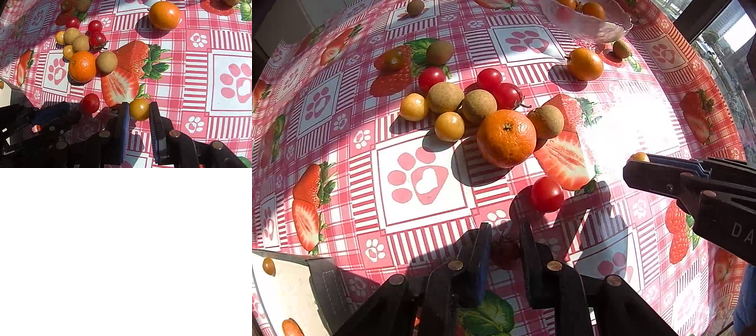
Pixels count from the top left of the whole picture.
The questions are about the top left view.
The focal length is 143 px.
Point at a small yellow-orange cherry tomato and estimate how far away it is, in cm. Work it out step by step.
Position in the image: (139, 109)
Edges: (138, 121), (140, 97)
Apparent size = √((140 − 138)² + (121 − 97)²) = 24 px
True size ≈ 2.0 cm
Depth = focal length × true size ÷ apparent size = 143 × 2.0 ÷ 24 = 11.9 cm
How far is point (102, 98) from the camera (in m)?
0.17
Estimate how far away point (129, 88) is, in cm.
16.1
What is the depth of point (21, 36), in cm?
27.9
